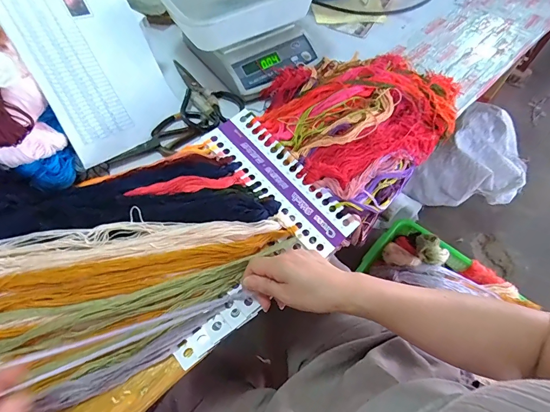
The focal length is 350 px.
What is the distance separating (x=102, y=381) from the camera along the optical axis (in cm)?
39.1

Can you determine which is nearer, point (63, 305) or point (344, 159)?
point (63, 305)

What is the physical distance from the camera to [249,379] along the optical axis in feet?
2.373

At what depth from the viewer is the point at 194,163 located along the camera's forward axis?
0.488 meters

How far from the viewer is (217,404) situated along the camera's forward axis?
0.543 m

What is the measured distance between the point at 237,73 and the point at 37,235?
0.410 meters

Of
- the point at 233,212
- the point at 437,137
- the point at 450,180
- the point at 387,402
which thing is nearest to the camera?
the point at 387,402

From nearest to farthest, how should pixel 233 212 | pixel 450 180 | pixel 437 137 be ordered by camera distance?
1. pixel 233 212
2. pixel 437 137
3. pixel 450 180

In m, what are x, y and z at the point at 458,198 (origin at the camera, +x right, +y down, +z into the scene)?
(0.563, -0.024, 1.081)

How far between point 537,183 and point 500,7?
2.654 ft

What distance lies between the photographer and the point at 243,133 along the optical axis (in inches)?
20.44

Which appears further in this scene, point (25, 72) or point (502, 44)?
point (502, 44)

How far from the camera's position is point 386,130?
0.560m

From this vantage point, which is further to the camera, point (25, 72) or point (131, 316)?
point (25, 72)

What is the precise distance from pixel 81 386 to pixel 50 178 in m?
0.288

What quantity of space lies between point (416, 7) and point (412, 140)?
18.44 inches

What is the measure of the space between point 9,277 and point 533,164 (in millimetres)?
1694

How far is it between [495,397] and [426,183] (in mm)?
905

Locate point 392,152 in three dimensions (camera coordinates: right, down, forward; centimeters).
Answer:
(18.4, -8.5, 55.4)

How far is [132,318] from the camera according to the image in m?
0.406

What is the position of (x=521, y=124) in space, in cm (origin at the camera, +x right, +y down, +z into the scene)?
(104.3, -34.8, 149.9)

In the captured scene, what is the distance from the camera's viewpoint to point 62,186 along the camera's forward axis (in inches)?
20.24

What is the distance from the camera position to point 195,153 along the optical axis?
498mm
